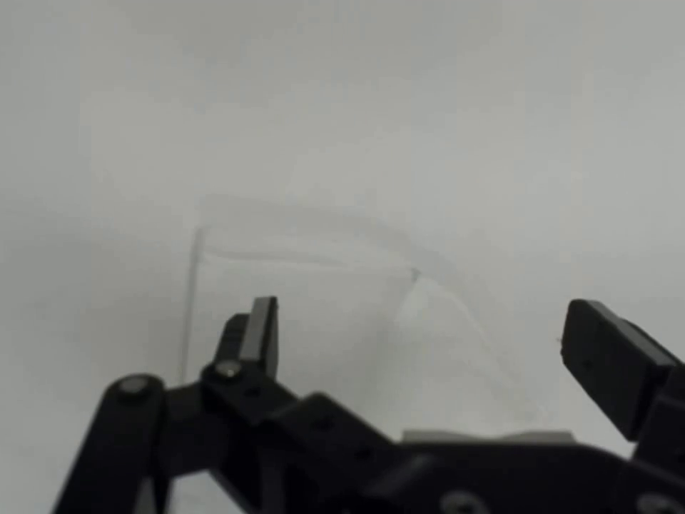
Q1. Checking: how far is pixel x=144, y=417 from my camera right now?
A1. 9.5 cm

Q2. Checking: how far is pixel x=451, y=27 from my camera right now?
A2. 29.6 cm

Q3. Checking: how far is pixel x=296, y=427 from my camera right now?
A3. 8.9 cm

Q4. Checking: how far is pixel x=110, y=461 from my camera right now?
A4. 8.5 cm

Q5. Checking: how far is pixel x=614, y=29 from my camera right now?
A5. 35.7 cm

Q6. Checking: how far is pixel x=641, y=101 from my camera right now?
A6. 37.3 cm

